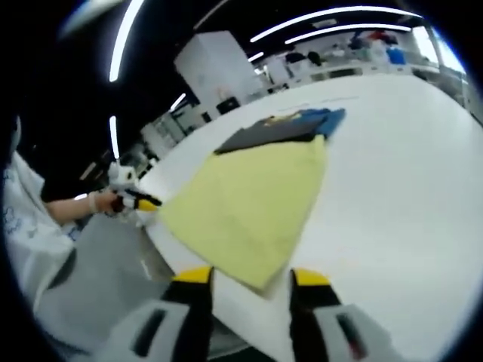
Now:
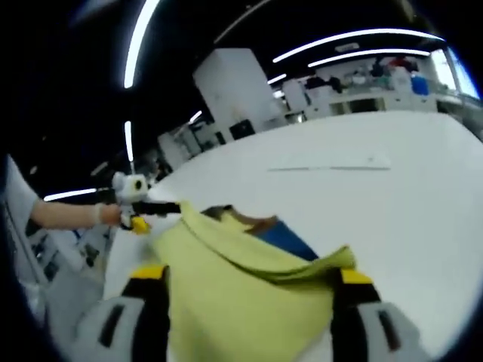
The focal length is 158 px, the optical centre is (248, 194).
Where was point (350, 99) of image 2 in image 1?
[329, 70]
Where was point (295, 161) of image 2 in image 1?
[297, 104]
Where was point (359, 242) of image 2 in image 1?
[347, 116]
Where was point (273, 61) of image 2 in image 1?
[251, 41]
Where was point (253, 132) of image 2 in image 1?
[239, 105]
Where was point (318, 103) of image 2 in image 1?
[300, 75]
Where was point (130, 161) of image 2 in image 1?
[116, 158]
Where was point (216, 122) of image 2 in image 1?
[201, 103]
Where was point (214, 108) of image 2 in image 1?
[198, 90]
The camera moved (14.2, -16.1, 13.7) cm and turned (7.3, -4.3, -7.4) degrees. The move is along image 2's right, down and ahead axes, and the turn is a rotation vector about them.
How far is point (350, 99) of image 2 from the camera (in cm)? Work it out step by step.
Match in image 1: (329, 70)
Lens distortion: too large to triangulate
Depth: about 160.0 cm
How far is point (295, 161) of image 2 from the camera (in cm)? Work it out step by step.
Match in image 1: (297, 104)
Lens distortion: too large to triangulate
Depth: about 38.9 cm
